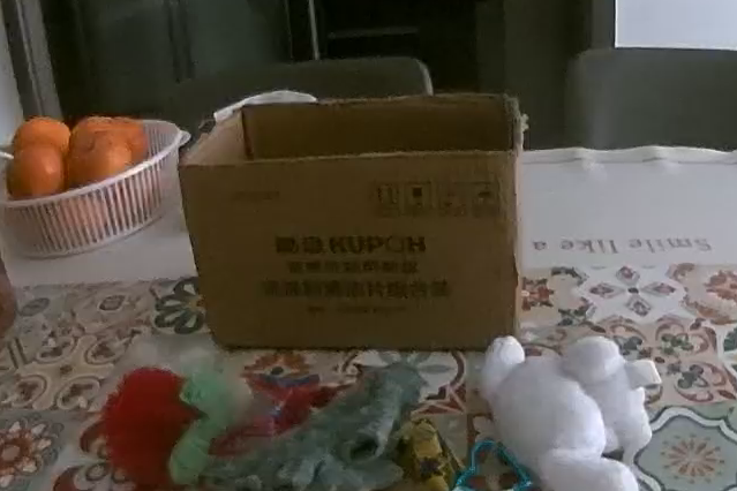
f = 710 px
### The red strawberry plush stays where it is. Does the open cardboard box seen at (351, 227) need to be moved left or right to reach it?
Left.

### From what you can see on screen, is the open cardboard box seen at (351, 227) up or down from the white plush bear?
Up.

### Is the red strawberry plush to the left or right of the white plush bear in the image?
Left.

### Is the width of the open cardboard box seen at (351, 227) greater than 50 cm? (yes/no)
No.

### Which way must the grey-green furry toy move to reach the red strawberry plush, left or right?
Left.

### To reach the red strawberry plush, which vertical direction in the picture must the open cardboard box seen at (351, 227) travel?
Down.

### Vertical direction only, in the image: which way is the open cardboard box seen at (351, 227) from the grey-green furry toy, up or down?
Up.

